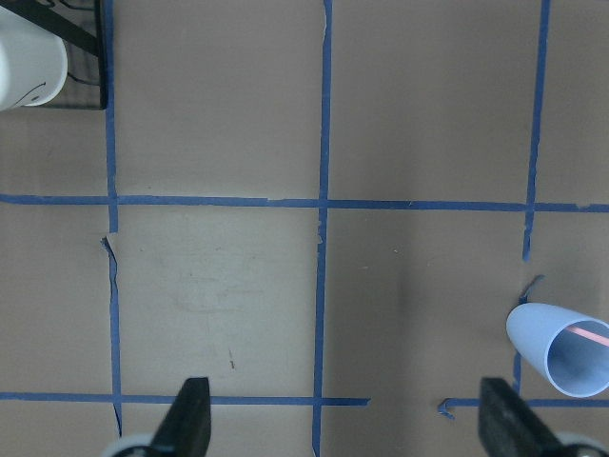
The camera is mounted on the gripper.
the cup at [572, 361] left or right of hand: right
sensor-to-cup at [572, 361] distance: 48 cm
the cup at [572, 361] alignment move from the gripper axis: right: 27 cm and down: 12 cm
